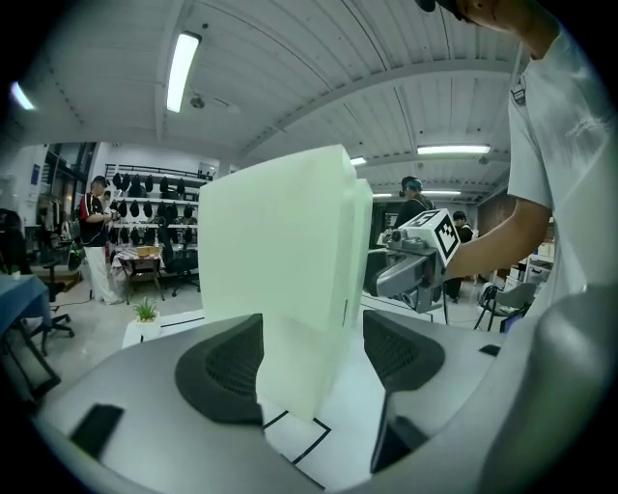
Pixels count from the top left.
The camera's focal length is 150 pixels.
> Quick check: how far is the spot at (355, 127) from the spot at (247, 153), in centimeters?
234.4 centimeters
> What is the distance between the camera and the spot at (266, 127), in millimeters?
2224 millimeters
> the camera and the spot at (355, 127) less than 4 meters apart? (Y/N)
Y
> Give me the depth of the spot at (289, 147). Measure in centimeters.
292.8 centimeters
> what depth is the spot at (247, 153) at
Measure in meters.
2.863 meters
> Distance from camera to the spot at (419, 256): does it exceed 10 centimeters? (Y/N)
Y
